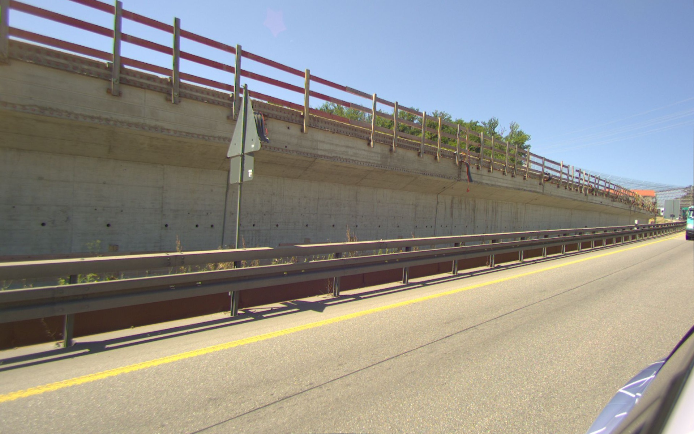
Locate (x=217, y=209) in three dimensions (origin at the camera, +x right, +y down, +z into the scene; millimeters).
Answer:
(-3378, -73, 9690)

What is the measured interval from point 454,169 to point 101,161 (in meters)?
12.5

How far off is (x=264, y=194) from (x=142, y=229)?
3339mm

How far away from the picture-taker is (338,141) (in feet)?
36.2

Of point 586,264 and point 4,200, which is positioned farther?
point 586,264

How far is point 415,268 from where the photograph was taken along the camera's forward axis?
9305 millimetres

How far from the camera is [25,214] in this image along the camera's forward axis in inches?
283

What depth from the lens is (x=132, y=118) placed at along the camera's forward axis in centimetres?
741

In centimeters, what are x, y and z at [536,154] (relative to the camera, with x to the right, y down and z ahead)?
(1125, -326, 2080)

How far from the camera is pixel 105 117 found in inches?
280

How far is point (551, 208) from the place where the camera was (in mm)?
26036

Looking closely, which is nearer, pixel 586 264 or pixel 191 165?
pixel 191 165

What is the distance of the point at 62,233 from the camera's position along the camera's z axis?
25.0 feet

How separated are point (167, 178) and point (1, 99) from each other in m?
3.30

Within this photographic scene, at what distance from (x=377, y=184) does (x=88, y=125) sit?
909 centimetres

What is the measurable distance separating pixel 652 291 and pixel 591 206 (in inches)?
1166

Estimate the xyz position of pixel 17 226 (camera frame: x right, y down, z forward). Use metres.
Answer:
(-6.46, 0.27, 7.13)

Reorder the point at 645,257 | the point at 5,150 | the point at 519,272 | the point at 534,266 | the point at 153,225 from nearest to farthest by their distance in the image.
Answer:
1. the point at 5,150
2. the point at 153,225
3. the point at 519,272
4. the point at 534,266
5. the point at 645,257

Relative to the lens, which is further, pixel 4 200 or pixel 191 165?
pixel 191 165

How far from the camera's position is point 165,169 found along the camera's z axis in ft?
28.9

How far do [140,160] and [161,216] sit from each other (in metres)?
1.37

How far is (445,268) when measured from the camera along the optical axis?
33.3 ft

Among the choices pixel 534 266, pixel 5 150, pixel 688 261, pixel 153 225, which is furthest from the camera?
pixel 688 261
